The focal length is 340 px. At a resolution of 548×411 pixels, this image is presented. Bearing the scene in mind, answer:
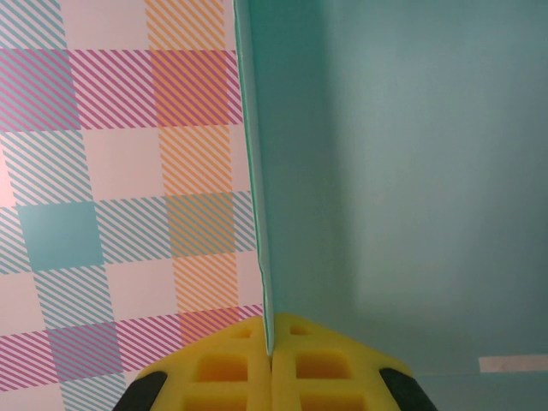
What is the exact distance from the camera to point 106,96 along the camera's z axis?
388 millimetres

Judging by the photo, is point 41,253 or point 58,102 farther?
point 41,253

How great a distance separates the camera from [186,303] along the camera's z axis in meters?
0.477

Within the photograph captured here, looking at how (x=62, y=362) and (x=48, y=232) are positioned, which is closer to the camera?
(x=48, y=232)

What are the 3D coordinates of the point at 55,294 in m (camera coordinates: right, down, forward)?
(-0.280, 0.114, 0.435)

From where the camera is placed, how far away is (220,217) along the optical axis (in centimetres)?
45.5

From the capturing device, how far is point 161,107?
404mm

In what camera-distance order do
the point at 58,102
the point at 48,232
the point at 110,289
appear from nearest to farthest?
the point at 58,102
the point at 48,232
the point at 110,289

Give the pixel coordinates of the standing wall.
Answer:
(394,171)

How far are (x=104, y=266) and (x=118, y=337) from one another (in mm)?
110

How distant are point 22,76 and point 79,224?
0.177 metres

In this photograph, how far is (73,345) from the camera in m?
0.459

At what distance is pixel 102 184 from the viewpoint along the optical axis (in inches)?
16.24

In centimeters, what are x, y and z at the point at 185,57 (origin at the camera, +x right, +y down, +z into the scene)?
(-9.9, -17.6, 39.5)

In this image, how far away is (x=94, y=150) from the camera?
0.401 meters

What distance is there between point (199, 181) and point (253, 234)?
0.104 metres

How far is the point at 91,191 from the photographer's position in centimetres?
41.2

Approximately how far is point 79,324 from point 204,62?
383mm
